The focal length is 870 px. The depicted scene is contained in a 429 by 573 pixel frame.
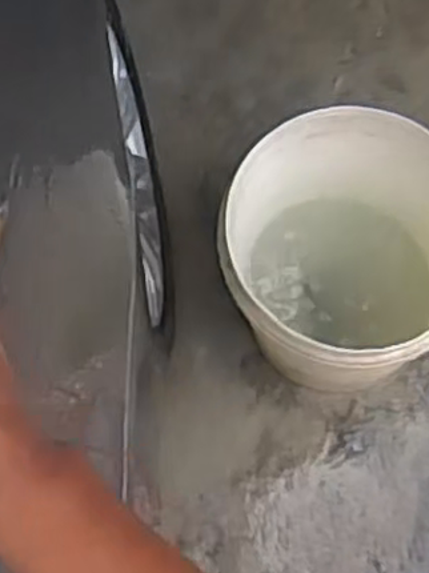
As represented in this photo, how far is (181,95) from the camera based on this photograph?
1.482 m

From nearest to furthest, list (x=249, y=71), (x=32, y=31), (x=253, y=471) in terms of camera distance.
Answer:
(x=32, y=31), (x=253, y=471), (x=249, y=71)

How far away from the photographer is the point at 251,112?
1490mm

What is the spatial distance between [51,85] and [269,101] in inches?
35.86

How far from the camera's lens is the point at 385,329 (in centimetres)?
126.8

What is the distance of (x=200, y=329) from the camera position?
141.1 cm

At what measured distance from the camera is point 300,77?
150.4 cm

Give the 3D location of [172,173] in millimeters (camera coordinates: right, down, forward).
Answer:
(-71, -190, 1455)

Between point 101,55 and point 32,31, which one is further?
point 101,55

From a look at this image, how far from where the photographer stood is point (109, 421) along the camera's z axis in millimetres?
687

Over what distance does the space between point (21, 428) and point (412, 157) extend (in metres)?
0.805

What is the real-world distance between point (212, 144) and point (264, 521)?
1.987 feet

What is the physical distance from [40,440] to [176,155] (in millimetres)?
1097

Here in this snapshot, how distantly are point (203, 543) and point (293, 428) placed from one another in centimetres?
20.5

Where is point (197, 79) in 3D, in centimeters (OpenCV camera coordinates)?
(-3.0, -36.2, 149.1)

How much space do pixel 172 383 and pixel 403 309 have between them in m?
0.378

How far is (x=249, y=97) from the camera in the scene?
149.4 cm

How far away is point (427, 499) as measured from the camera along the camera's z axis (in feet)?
4.338

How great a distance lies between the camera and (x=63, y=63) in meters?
0.655

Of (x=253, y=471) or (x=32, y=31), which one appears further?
(x=253, y=471)

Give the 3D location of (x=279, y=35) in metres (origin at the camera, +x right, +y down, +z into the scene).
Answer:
(0.115, -0.447, 1.506)

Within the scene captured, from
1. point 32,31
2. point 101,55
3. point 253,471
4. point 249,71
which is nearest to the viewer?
point 32,31
